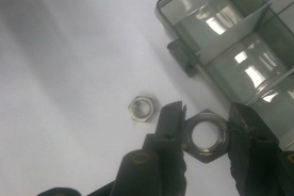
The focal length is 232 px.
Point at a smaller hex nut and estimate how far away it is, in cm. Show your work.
Position in the image: (142, 109)
Opposite edges: (129, 109), (155, 109)
Apparent span = 155 - 129 = 26 px
Physical span ~ 2.1 cm
Distance = focal length * physical span / apparent span = 232 * 2.1 / 26 = 18.7 cm
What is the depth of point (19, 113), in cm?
20.5
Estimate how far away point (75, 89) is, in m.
0.205
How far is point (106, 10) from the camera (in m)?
0.213
